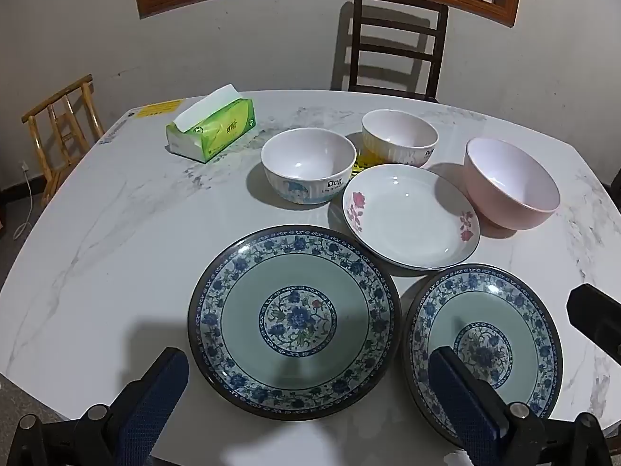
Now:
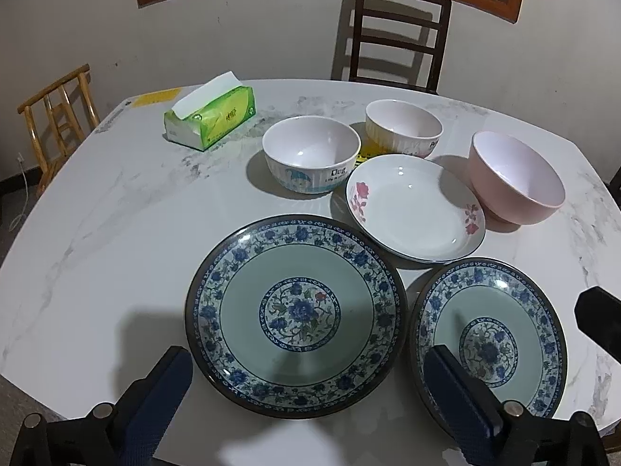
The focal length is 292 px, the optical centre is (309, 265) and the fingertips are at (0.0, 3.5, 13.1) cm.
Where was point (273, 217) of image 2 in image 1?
[272, 228]
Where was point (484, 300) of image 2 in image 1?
[478, 305]
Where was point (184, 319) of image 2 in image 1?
[187, 326]
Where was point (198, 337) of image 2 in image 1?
[200, 343]
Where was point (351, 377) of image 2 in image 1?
[346, 381]
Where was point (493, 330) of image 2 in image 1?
[487, 335]
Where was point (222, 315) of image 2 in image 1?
[223, 322]
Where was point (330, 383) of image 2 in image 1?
[326, 387]
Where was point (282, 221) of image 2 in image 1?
[280, 231]
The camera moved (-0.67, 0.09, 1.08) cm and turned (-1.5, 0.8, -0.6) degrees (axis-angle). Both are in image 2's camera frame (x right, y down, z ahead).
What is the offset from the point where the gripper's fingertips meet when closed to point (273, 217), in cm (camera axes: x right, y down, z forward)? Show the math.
Same point in image 1: (272, 228)
Lens distortion: small
With the camera's turn undone = (272, 228) rotated by (1.5, -0.8, 0.6) degrees = (268, 220)
Parallax in x = 268 - 273 = -5 px, too small to triangulate
Depth ~ 29.6 cm
Right of the camera = (x - centre x) * depth / focal length = (273 - 309) * 29.6 / 292 = -3.6 cm
Down from the camera = (y - centre y) * depth / focal length = (217 - 265) * 29.6 / 292 = -4.9 cm
Offset = (right, down, depth) - fingertips = (-3.6, -4.9, 29.6) - (0.0, 3.5, 13.1) = (-3.6, -8.4, 16.5) cm
Would closing now pinch that exact spot? no
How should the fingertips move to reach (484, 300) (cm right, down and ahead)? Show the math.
Same point in image 1: (478, 305)
Lens distortion: too large to triangulate
Depth ~ 26.1 cm
Right of the camera ~ 18.1 cm
Down from the camera ~ 3.6 cm
Offset = (right, down, depth) - fingertips = (18.1, 3.6, 26.1) - (0.0, 3.5, 13.1) = (18.1, 0.1, 13.0) cm
Would closing now pinch that exact spot? no
